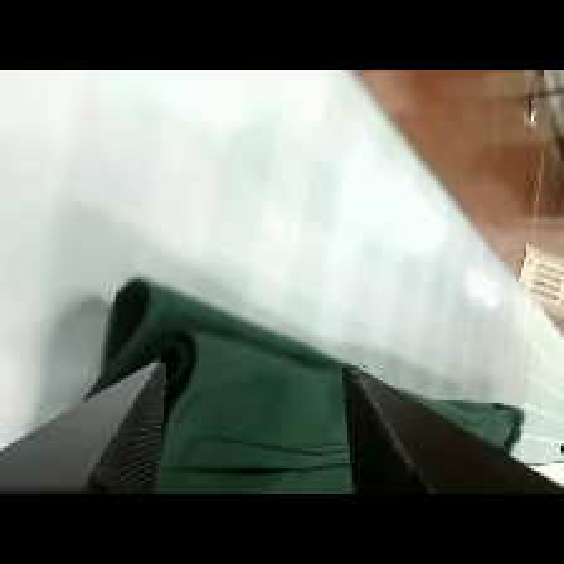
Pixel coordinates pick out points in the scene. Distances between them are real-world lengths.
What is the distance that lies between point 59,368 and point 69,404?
1.4cm

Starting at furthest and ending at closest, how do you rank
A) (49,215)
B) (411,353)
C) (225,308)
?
(411,353)
(225,308)
(49,215)

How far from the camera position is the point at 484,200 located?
658 millimetres

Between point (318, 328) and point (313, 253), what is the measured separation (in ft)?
0.161

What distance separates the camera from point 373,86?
41.4cm

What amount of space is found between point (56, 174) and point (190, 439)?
126mm

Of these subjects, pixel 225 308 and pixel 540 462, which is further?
pixel 540 462

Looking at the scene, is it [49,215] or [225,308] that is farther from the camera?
[225,308]

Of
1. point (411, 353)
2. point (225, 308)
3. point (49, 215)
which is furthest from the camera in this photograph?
point (411, 353)

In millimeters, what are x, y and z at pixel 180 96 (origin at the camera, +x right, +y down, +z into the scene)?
(-35, -84, 259)

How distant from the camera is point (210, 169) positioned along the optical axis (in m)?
0.280

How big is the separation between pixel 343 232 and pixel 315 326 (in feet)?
0.215

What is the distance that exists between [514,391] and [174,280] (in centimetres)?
72.2

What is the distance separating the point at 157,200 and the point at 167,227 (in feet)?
0.044

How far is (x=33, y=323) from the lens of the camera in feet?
0.696

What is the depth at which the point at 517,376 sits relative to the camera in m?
0.859

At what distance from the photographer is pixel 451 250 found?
0.579 m

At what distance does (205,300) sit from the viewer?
0.286m

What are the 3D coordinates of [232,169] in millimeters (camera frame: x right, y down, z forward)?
(-14, -59, 294)

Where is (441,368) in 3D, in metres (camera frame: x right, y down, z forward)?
(0.174, 0.075, 0.588)

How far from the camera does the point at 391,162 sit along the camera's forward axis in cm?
44.6

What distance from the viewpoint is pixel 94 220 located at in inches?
9.00
